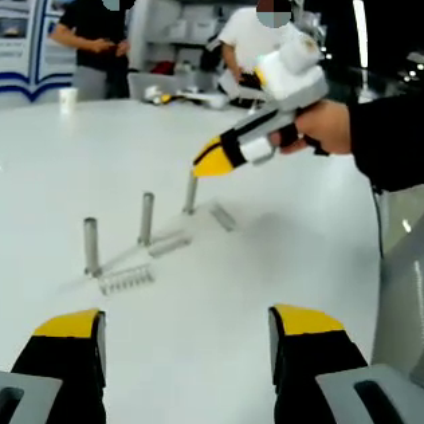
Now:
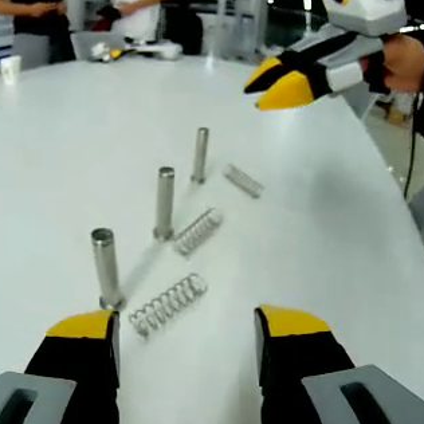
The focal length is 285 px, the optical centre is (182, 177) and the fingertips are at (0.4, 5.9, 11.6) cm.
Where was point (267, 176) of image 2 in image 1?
[245, 216]
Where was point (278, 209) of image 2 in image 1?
[248, 241]
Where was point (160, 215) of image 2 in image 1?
[143, 228]
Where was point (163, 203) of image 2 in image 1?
[145, 219]
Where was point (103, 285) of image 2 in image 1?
[87, 256]
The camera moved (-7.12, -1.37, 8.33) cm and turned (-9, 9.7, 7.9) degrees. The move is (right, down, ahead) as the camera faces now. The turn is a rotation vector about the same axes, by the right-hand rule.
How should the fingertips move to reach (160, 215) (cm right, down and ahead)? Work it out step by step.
Match in image 1: (143, 228)
Lens distortion: small
Without the rotation = (143, 228) rotated by (9, -9.7, -7.9) degrees = (98, 192)
Disparity in x = 98 - 160 = -62 px
Pixels from centre = 98 - 182 = -84 px
Depth = (focal length × move right - pixels from centre × move ahead) / disparity = (285 × (-7.12) - (-84) × 8.33) / (-62) = (-2029.2 - (-699.72)) / (-62) = -1329.48 / (-62) = 21.4 cm
Right of the camera = (x - centre x) × depth / focal length = (160 - 182) × 21.4 / 285 = -1.7 cm
Down from the camera = (y - centre y) × depth / focal length = (215 - 177) × 21.4 / 285 = 2.9 cm
Offset = (right, down, depth) - fingertips = (-1.7, 2.9, 21.4) - (0.4, 5.9, 11.6) = (-2.1, -3.0, 9.8) cm
Would closing now pinch that exact spot? no
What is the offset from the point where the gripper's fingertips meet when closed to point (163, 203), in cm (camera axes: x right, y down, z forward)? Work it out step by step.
Match in image 1: (145, 219)
Lens distortion: small
Without the rotation = (145, 219) rotated by (9, -9.7, -7.9) degrees = (98, 183)
Disparity in x = 98 - 163 = -65 px
Pixels from centre = 98 - 182 = -84 px
Depth = (focal length × move right - pixels from centre × move ahead) / disparity = (285 × (-7.12) - (-84) × 8.33) / (-65) = (-2029.2 - (-699.72)) / (-65) = -1329.48 / (-65) = 20.5 cm
Right of the camera = (x - centre x) × depth / focal length = (163 - 182) × 20.5 / 285 = -1.4 cm
Down from the camera = (y - centre y) × depth / focal length = (203 - 177) × 20.5 / 285 = 1.9 cm
Offset = (right, down, depth) - fingertips = (-1.4, 1.9, 20.5) - (0.4, 5.9, 11.6) = (-1.8, -4.0, 8.9) cm
Would closing now pinch that exact spot? no
